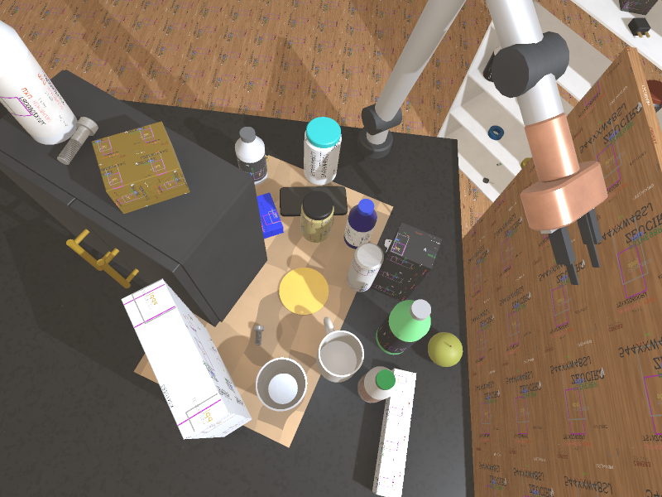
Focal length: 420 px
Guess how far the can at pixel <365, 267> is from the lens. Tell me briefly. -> Maybe 0.73 m.
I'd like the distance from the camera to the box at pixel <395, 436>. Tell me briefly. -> That's 0.71 m.
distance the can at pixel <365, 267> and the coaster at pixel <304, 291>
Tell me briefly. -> Around 0.17 m.
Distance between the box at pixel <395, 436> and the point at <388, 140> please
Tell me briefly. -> About 0.63 m apart.
